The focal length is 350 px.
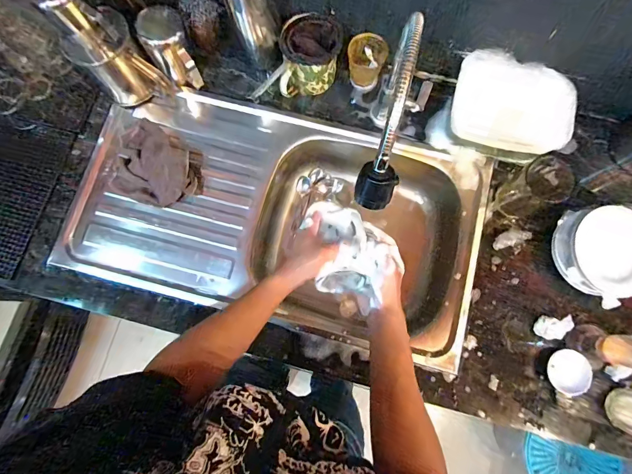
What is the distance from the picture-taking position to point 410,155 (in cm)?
68.5

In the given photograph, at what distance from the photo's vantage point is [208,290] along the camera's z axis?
634 millimetres

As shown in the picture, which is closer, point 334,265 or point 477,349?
point 334,265

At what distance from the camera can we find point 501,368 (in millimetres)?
602

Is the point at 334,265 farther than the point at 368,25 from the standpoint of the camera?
No

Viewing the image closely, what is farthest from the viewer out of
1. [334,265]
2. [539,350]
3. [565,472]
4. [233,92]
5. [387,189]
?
[565,472]

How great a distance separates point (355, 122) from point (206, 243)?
14.68 inches

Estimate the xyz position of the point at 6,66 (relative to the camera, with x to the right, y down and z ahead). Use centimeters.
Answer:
(-56.4, -31.2, 64.5)

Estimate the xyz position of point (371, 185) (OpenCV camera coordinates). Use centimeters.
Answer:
(6.9, -6.5, 44.2)

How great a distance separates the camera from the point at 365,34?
2.126 feet

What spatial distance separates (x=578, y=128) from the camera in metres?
0.665

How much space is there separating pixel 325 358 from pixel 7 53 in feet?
2.529

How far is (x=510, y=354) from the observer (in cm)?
60.6

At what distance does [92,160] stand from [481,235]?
2.420 feet

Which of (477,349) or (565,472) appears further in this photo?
(565,472)

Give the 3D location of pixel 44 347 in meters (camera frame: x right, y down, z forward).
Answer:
(-0.933, 0.379, 1.216)

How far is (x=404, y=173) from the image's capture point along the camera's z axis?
768 millimetres

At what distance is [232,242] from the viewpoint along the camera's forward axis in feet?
2.140

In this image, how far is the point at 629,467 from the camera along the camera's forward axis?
3.575ft

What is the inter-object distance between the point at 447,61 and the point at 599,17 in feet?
0.734

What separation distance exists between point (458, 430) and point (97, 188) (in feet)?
5.421

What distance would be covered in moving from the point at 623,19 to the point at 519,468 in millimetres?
1490

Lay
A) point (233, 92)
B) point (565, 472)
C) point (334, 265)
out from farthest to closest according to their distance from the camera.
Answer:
point (565, 472), point (233, 92), point (334, 265)
